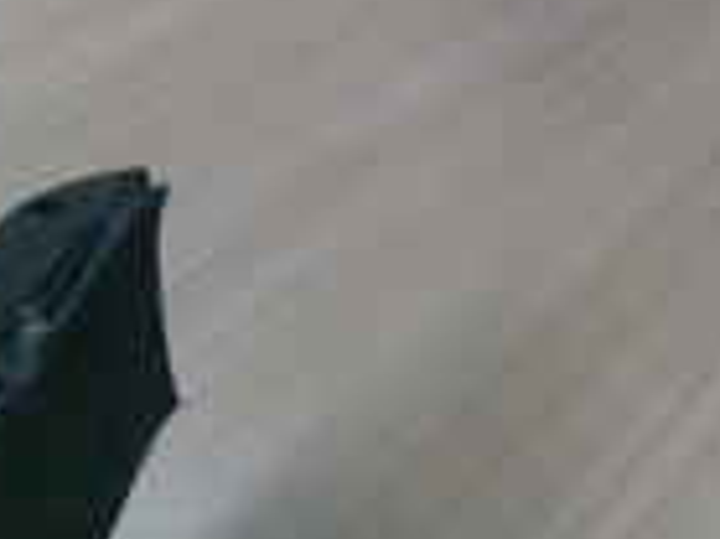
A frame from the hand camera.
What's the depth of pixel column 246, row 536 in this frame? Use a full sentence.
The z-distance from the camera to pixel column 246, row 536 is 13.6 cm.
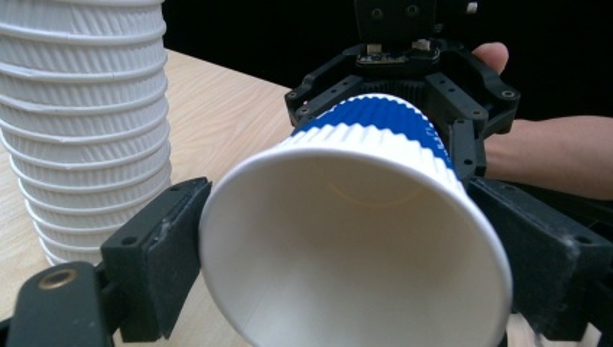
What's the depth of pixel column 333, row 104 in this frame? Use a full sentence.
The z-distance from the camera to pixel column 333, row 104 is 17.7 cm.
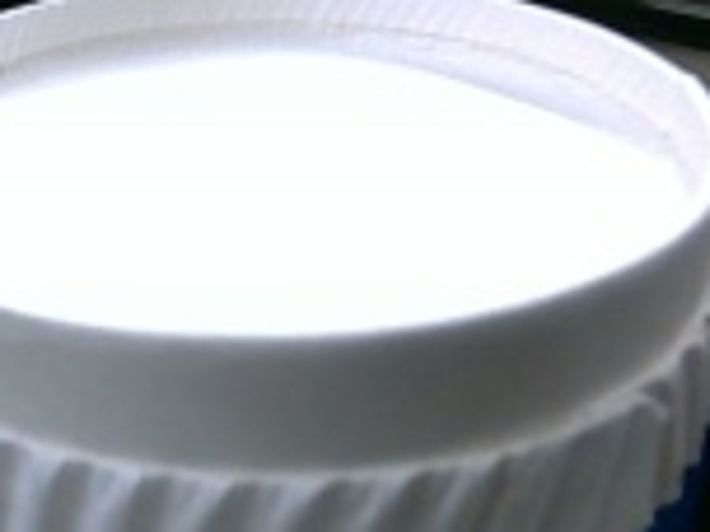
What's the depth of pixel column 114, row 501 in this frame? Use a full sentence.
The z-distance from the camera to pixel column 114, row 501 is 5.1 cm.
